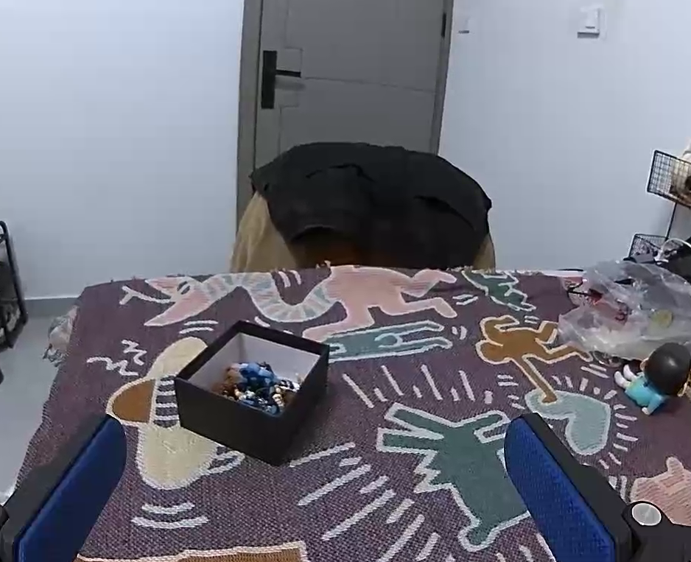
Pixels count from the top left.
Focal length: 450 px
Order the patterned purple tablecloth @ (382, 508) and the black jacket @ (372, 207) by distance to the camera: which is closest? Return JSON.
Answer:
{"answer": "patterned purple tablecloth"}
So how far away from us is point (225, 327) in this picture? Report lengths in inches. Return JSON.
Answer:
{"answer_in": 22.0}
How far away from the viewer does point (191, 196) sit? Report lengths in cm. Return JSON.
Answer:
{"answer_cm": 176.9}
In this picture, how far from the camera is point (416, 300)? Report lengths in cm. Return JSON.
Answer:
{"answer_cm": 67.4}
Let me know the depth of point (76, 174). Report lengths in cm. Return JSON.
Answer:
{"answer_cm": 156.1}
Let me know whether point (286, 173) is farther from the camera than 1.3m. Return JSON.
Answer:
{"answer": false}
